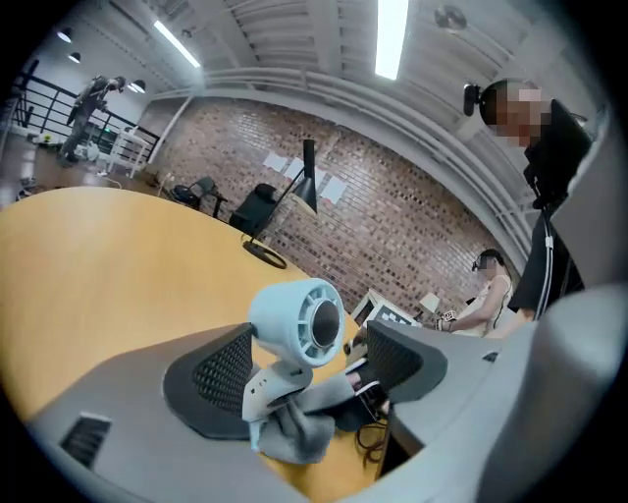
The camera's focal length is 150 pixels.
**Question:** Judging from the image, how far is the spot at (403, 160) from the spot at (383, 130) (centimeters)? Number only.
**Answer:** 49.2

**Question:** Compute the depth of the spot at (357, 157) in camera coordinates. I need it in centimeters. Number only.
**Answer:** 160.8

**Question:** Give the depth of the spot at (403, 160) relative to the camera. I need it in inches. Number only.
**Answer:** 59.4

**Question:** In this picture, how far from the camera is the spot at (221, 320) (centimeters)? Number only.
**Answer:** 21.6

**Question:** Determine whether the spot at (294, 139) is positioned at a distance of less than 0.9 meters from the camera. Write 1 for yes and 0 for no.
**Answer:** 0

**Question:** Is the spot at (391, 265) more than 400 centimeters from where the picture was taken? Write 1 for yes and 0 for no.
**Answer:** 0

